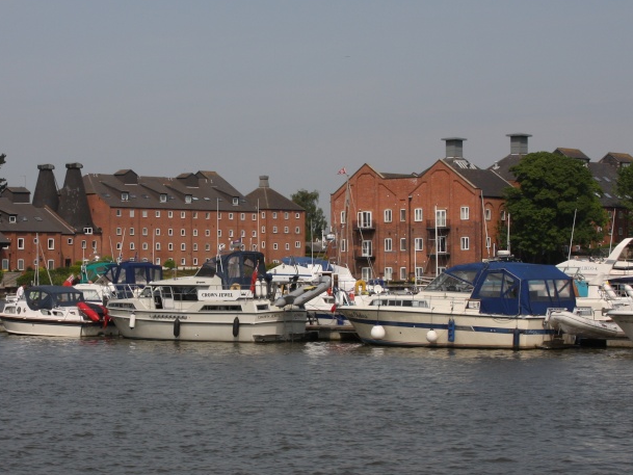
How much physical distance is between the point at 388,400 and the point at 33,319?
29.8m

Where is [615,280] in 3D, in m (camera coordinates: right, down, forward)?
(14.65, 2.09, 59.09)

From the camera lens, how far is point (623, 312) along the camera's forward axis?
49.0 meters

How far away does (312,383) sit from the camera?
133 ft

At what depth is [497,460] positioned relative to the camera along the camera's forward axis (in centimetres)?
2708

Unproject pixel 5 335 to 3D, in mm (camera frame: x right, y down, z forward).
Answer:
(-16800, 5294, 63290)

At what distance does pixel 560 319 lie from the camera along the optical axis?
51523 mm

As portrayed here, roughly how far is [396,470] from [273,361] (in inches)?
869

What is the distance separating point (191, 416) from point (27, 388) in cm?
886

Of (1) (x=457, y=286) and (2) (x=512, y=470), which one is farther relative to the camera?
(1) (x=457, y=286)

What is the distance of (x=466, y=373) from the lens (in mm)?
42842

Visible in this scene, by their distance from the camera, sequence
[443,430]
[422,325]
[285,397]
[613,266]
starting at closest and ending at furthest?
[443,430], [285,397], [422,325], [613,266]

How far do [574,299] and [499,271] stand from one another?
4.46m

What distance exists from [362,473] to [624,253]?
5100 centimetres

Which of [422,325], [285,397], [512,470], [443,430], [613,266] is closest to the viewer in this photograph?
[512,470]

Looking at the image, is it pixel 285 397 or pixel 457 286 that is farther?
pixel 457 286

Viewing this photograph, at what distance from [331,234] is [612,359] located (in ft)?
106

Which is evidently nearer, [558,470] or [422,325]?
[558,470]

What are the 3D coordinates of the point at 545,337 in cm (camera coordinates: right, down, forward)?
(983, 430, 5178)

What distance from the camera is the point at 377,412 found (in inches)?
1337

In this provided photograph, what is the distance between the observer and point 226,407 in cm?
3473

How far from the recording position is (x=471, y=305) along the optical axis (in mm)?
51669

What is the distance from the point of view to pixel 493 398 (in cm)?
3661
